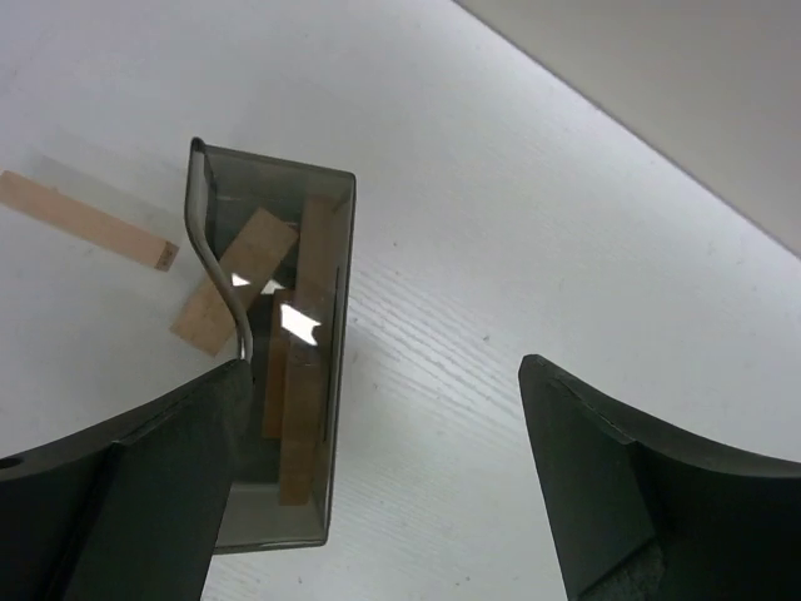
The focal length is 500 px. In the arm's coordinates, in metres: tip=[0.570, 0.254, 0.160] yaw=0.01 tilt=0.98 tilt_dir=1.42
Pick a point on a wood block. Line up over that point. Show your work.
Wood block: at (23, 194)
Spot straight below the gripper: (341, 359)
Gap right in the picture: about -0.155 m
Gap up in the picture: about 0.083 m
Picture right, in the arm's axes = (cos(yaw), sin(yaw)) = (cos(0.01), sin(0.01)) = (1.000, 0.010)
Picture up, in the arm's axes = (-sin(yaw), cos(yaw)) = (-0.010, 1.000)
Move = gap right * picture right + gap up * picture up = -0.155 * (1.000, 0.010) + 0.083 * (-0.010, 1.000) = (-0.156, 0.081) m
Goal = tip + move = (0.570, 0.254) + (-0.156, 0.081) = (0.414, 0.335) m
Distance to move = sqrt((-0.156)^2 + 0.081^2) = 0.176 m
Lined up before the move (within 0.02 m)? 0.176 >= 0.02, so no
